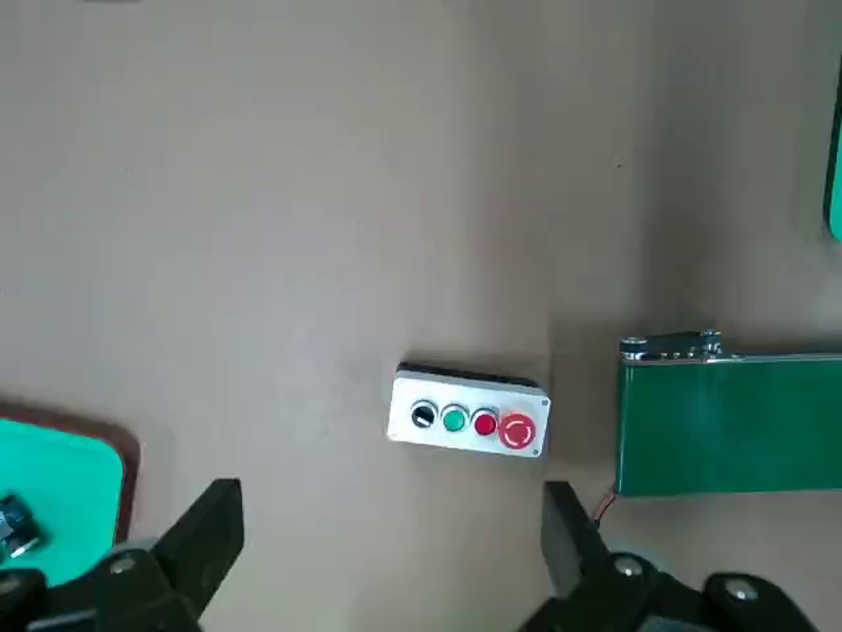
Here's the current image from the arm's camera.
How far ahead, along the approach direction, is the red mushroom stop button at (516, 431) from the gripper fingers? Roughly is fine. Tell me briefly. About 15 inches along the axis.
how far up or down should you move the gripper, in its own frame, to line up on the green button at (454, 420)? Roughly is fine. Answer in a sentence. The gripper should go 4 inches down.
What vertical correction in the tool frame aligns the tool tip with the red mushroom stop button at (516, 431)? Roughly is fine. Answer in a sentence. Go 4 inches down.
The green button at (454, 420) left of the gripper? no
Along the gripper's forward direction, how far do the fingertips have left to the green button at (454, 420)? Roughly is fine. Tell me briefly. Close to 15 inches.
